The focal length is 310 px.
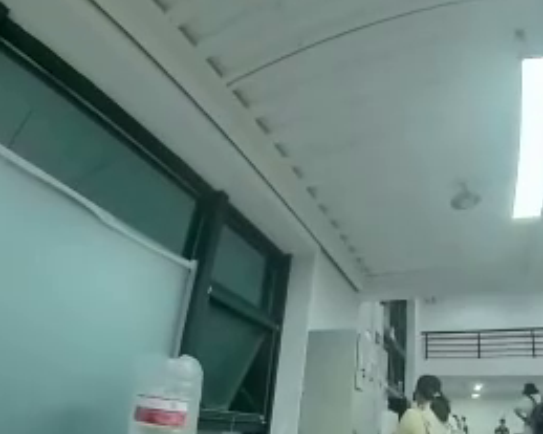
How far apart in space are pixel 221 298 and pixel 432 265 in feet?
7.524

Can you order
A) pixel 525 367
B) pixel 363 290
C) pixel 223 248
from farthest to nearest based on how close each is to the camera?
1. pixel 525 367
2. pixel 363 290
3. pixel 223 248

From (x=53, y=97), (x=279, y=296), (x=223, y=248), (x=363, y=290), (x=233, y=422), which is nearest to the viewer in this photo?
(x=53, y=97)

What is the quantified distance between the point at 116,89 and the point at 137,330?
49.24 inches

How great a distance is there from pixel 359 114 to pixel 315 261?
4.077ft

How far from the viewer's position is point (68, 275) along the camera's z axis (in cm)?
133.0

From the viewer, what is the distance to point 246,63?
5.984ft

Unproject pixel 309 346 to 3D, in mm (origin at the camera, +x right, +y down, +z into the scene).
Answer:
(279, 955, 2223)

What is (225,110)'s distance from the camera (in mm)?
1937

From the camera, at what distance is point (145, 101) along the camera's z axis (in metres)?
1.723

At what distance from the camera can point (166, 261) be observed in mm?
1834

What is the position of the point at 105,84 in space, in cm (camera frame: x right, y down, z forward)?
(-83.0, -71.6, 163.0)

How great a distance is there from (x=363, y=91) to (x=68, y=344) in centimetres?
196.7

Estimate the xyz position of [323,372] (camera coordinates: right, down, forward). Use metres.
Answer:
(0.370, 1.080, 2.039)

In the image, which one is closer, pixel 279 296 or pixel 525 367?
pixel 279 296

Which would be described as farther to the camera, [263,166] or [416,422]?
[263,166]

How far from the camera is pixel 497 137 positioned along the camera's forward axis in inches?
70.82

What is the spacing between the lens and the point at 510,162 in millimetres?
1900

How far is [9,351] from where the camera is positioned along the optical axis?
3.313 ft

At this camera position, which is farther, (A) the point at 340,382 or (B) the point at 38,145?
(A) the point at 340,382

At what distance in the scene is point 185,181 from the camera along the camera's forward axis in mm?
2102

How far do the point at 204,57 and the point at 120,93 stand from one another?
1.561 feet

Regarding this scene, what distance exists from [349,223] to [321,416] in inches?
65.75
